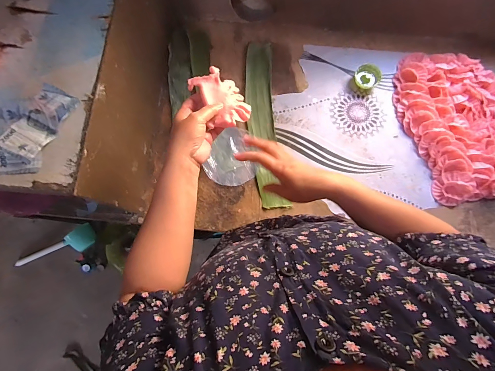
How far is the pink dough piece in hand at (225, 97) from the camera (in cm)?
43.0
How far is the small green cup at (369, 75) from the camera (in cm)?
67.0
